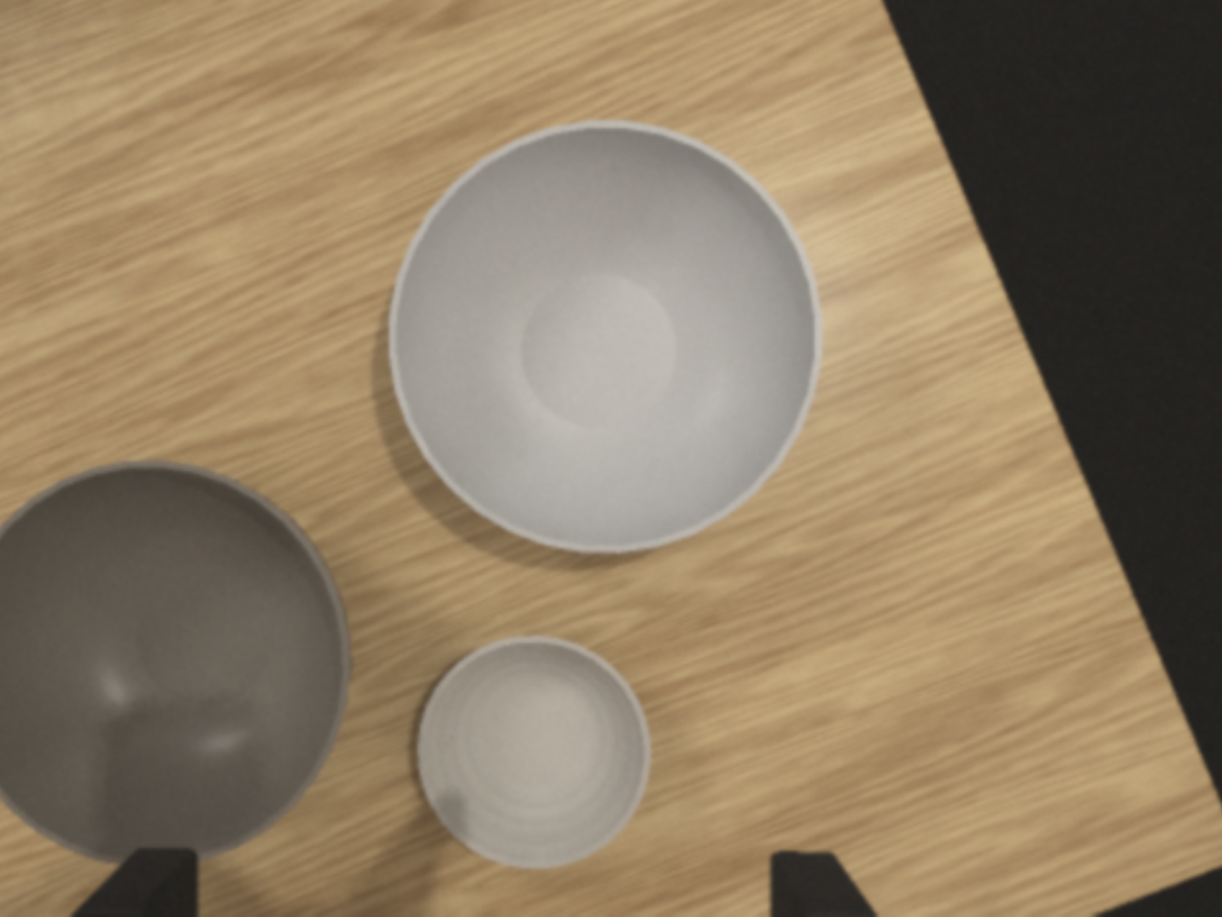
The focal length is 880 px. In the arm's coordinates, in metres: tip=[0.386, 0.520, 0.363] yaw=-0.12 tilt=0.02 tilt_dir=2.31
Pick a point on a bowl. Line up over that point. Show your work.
Bowl: at (534, 751)
Where the gripper would land: (534, 603)
Gap right in the image ≈ -0.001 m
Gap up in the image ≈ -0.071 m
Image right, in the arm's axes = (cos(yaw), sin(yaw)) = (cos(-0.12), sin(-0.12)) = (0.993, -0.120)
Image up, in the arm's axes = (-sin(yaw), cos(yaw)) = (0.120, 0.993)
Move = gap right * image right + gap up * image up = -0.001 * (0.993, -0.120) + (-0.071) * (0.120, 0.993) = (-0.010, -0.070) m
Goal = tip + move = (0.386, 0.520) + (-0.010, -0.070) = (0.376, 0.450) m
Distance to move = sqrt((-0.010)^2 + (-0.070)^2) = 0.071 m
Already lined up (within 0.02 m)? 0.071 >= 0.02, so no
